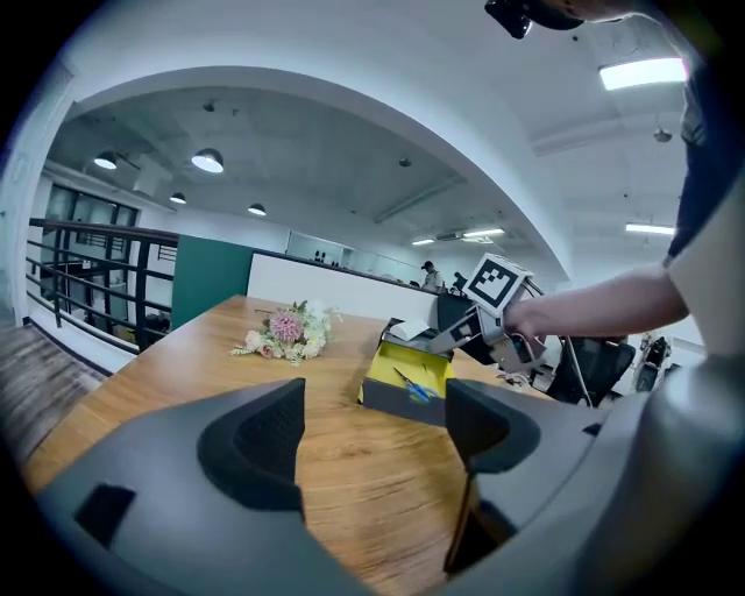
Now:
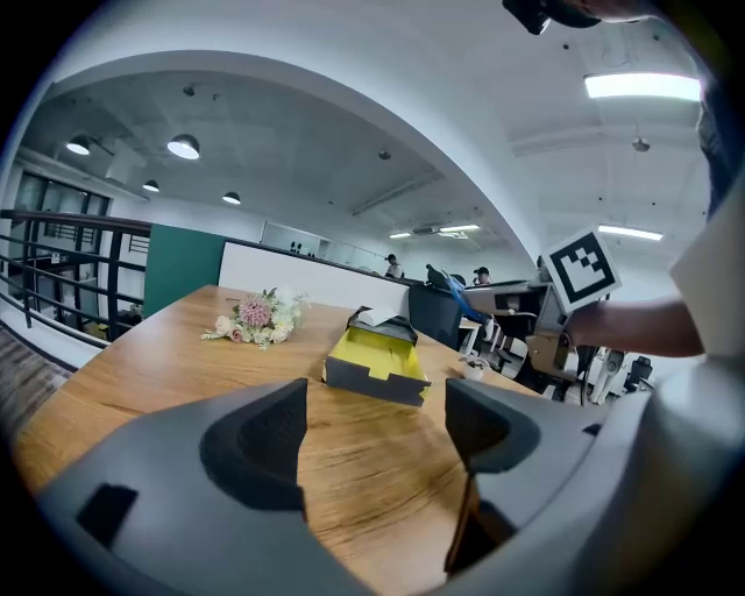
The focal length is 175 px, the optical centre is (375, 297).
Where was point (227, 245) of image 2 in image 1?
[255, 256]
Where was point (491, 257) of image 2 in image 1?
[518, 262]
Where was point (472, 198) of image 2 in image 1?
[495, 201]
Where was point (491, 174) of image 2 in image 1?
[515, 175]
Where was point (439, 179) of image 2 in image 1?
[461, 184]
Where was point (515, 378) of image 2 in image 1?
[546, 391]
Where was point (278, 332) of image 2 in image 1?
[310, 347]
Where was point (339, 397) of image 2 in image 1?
[377, 421]
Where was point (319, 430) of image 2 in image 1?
[359, 458]
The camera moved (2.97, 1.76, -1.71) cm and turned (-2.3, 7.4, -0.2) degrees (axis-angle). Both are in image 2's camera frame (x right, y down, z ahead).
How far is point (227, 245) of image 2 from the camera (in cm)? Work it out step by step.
Same point in image 1: (255, 256)
Lens distortion: too large to triangulate
Depth by eye ≈ 62.3 cm
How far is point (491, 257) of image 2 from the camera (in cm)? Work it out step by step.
Same point in image 1: (518, 262)
Lens distortion: too large to triangulate
Depth by eye ≈ 437.1 cm
